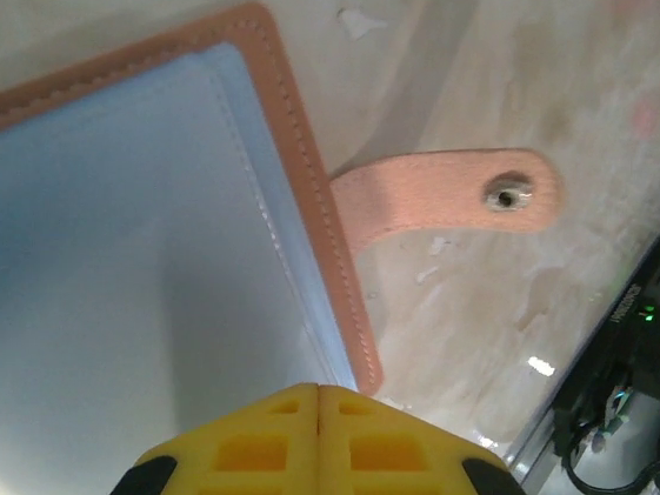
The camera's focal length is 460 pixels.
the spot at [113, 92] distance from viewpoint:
0.065 m
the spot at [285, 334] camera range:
0.097 m
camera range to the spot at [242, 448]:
0.071 m
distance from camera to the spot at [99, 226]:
0.067 m
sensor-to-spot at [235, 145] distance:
0.080 m
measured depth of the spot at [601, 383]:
0.302 m
